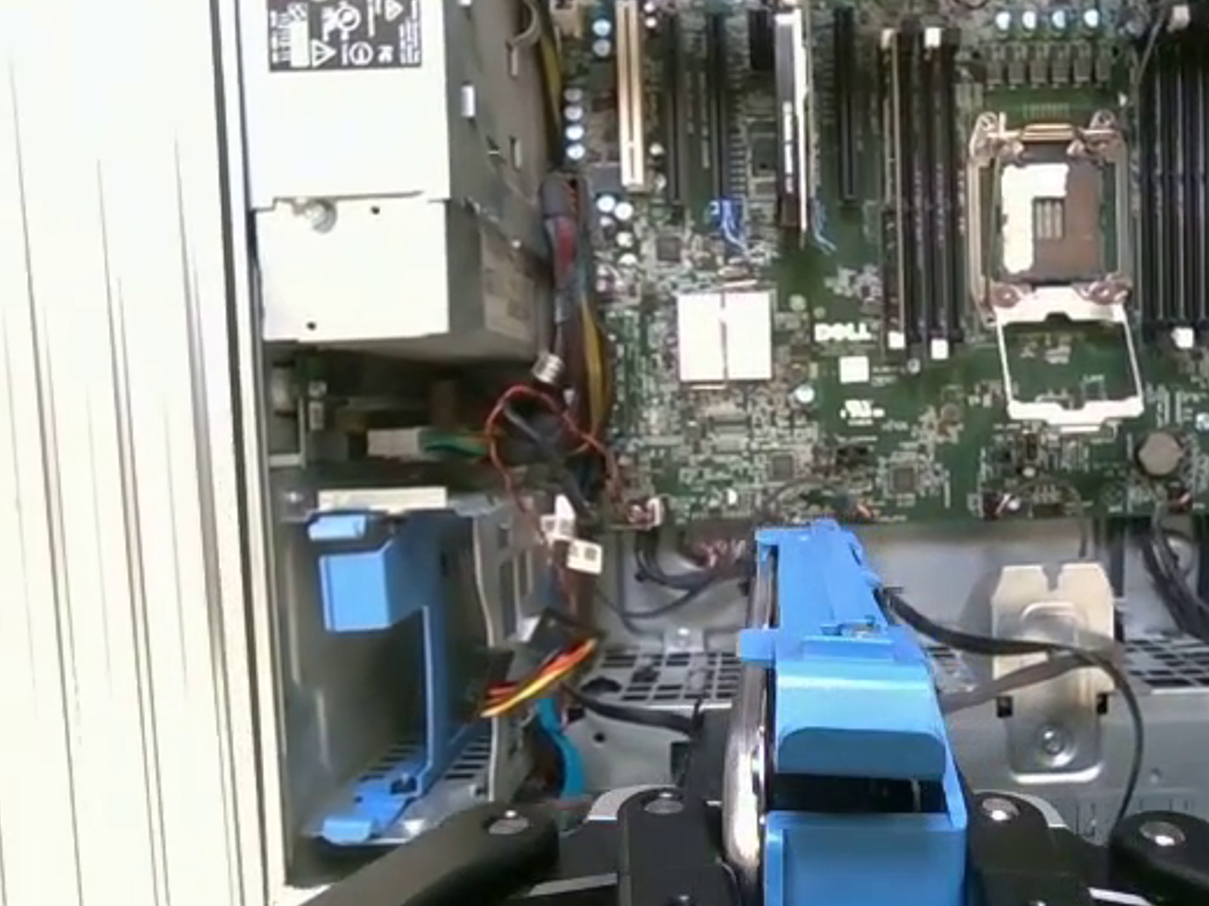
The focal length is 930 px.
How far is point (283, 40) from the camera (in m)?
0.30
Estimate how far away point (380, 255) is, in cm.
30.0
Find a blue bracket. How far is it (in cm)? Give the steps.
Position in the image: (863, 888)
Opposite edges: (772, 761), (949, 749)
Span in the image = sqrt((949 - 772)^2 + (761 - 749)^2) = 177 px
Real span ≈ 2.0 cm
Depth = focal length * real span / span in the image = 930 * 2.0 / 177 = 10.5 cm
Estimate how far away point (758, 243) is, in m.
0.44
